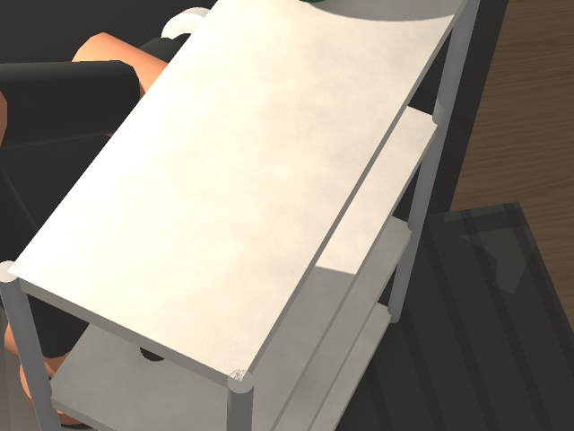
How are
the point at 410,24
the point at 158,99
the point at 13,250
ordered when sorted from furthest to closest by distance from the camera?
the point at 13,250
the point at 410,24
the point at 158,99

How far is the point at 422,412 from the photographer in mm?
1277

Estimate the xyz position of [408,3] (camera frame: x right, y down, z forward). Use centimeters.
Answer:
(9.7, -16.9, 89.6)

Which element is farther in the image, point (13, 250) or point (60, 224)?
point (13, 250)

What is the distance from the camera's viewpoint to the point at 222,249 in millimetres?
749

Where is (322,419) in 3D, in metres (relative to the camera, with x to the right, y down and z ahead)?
(0.039, 0.226, 1.247)

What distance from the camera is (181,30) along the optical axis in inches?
45.18

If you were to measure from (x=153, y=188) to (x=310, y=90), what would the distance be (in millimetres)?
145

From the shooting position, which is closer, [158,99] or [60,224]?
[60,224]

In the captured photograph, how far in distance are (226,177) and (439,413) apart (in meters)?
0.594

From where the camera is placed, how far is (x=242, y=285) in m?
0.733

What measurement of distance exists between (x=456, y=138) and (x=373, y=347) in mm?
451

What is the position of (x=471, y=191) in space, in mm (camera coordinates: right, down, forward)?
(365, -47, 2227)

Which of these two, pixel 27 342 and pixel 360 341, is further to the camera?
pixel 360 341

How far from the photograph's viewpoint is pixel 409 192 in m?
1.724

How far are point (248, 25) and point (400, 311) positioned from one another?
0.547 meters

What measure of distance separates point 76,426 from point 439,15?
2.089ft

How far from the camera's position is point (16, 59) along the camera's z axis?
1.324m

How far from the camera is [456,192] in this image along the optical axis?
2.224 meters

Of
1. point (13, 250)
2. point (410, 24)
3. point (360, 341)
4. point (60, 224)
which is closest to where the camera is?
point (60, 224)

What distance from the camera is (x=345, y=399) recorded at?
1.263 meters

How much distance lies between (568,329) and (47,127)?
2.388 feet

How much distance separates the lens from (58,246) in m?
0.744
